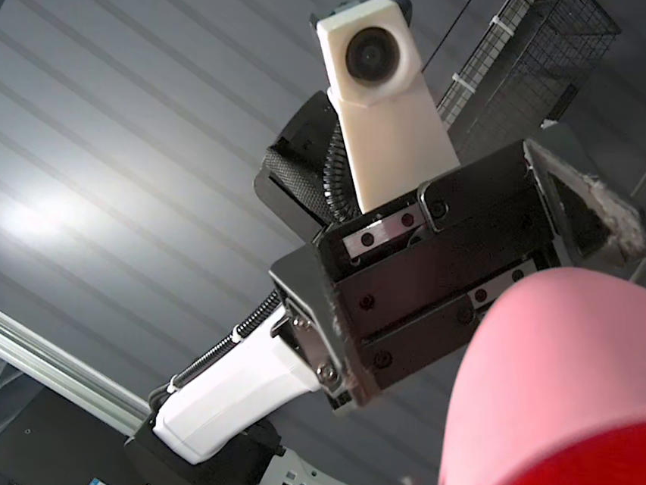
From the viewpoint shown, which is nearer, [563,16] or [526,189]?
[526,189]

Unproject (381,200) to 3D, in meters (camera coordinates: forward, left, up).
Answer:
(0.232, -0.028, 0.018)

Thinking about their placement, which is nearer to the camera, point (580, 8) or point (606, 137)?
point (580, 8)

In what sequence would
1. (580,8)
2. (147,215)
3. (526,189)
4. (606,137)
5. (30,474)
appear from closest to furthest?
(526,189), (580,8), (606,137), (147,215), (30,474)

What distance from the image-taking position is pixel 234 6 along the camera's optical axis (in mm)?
725

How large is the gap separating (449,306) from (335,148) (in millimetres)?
112

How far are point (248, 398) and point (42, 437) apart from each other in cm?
63.1

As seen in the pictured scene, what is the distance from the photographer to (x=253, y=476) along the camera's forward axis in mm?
503

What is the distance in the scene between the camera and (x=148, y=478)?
49.4 cm

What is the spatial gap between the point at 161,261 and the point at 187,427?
38.6 cm

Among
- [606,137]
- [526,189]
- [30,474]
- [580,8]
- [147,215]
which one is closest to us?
[526,189]

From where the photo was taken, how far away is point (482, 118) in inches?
26.68

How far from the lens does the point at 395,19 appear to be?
7.73 inches

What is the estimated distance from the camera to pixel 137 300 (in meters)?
0.83

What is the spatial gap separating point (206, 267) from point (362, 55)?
2.084 ft

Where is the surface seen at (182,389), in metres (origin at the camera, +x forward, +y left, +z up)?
(0.468, 0.110, -0.114)

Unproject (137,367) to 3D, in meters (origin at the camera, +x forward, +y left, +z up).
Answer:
(0.850, 0.263, -0.173)

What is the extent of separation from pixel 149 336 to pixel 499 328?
30.84 inches

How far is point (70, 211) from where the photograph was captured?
81.8cm

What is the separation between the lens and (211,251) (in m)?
0.80

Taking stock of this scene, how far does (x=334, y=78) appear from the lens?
0.20 meters

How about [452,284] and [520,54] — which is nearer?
[452,284]

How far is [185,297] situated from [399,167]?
637mm
